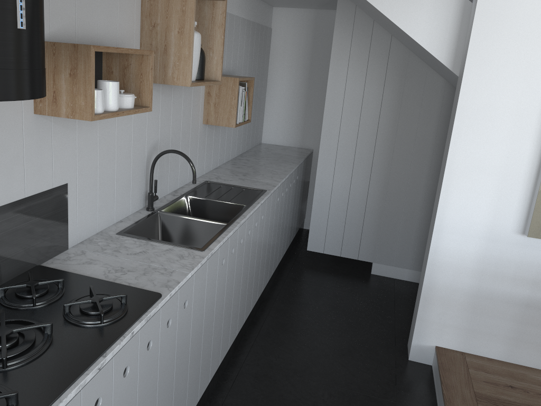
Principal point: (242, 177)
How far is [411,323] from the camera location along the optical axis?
3379 mm

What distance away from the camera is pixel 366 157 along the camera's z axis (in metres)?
3.94

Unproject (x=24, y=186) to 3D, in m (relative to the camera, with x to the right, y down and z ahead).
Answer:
(-0.81, 0.03, 1.72)

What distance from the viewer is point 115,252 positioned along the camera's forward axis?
2041 millimetres

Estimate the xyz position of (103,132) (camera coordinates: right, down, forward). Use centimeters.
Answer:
(-65, -21, 217)

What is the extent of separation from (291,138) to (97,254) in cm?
327

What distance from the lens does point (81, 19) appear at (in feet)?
6.21

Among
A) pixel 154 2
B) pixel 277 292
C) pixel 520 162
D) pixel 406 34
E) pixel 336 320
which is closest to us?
pixel 154 2

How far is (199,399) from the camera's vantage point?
229 centimetres

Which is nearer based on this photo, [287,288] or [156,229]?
[156,229]

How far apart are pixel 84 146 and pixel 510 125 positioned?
2174mm

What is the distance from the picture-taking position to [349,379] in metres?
2.71

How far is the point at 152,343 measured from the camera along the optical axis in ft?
5.39

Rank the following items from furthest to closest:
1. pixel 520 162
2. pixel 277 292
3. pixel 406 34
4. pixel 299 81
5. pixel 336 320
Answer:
1. pixel 299 81
2. pixel 277 292
3. pixel 336 320
4. pixel 406 34
5. pixel 520 162

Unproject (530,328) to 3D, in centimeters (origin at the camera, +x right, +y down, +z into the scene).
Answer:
(166, 87, 269)

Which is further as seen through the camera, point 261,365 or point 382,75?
point 382,75

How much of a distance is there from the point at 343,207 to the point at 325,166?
397 millimetres

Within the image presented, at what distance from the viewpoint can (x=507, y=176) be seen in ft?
8.39

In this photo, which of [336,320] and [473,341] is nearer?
[473,341]

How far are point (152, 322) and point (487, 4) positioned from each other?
225cm

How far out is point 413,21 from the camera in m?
2.68

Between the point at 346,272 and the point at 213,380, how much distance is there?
77.5 inches

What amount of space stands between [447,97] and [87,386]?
335cm
